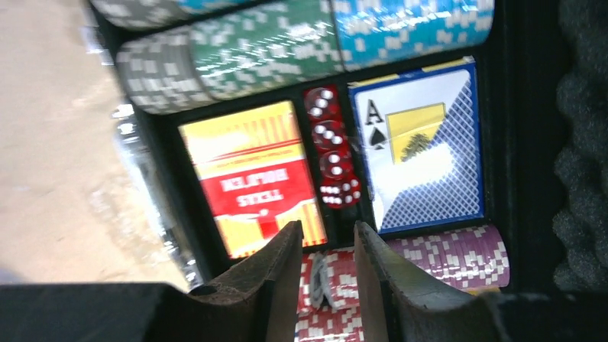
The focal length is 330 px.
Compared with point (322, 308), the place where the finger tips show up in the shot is higher.
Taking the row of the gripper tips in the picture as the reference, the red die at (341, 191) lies above it.
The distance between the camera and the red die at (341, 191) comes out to 19.7 centimetres.
